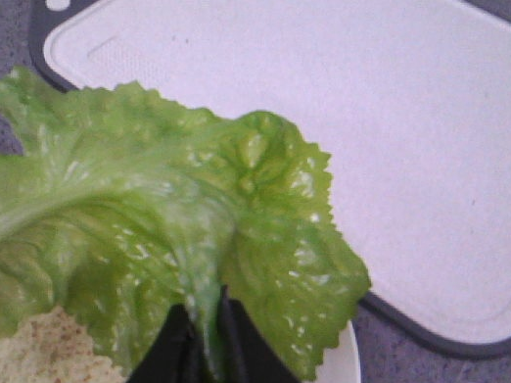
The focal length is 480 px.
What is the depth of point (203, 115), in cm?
14.8
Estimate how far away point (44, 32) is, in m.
0.303
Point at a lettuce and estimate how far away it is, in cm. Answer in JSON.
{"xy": [139, 202], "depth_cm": 12.7}
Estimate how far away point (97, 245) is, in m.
0.132
